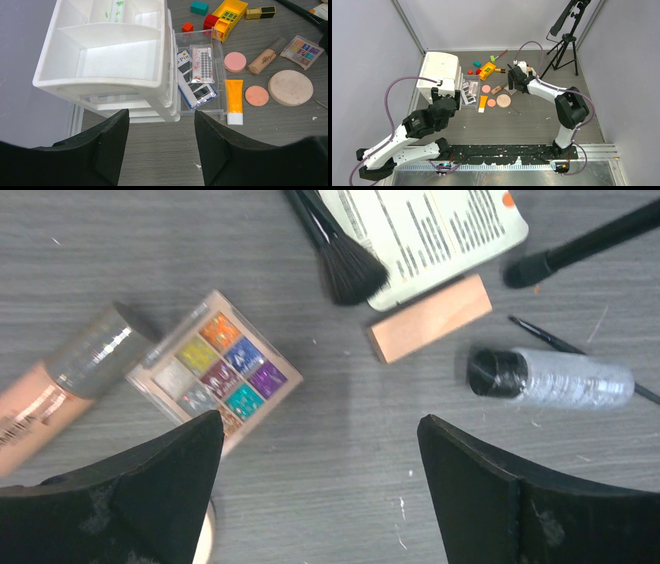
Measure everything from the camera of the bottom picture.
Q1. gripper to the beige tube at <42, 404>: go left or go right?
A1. left

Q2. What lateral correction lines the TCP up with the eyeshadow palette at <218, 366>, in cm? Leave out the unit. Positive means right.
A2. -6

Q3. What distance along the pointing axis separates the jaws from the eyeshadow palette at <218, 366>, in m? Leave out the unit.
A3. 0.05

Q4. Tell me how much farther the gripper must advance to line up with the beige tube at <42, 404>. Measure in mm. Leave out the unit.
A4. 15

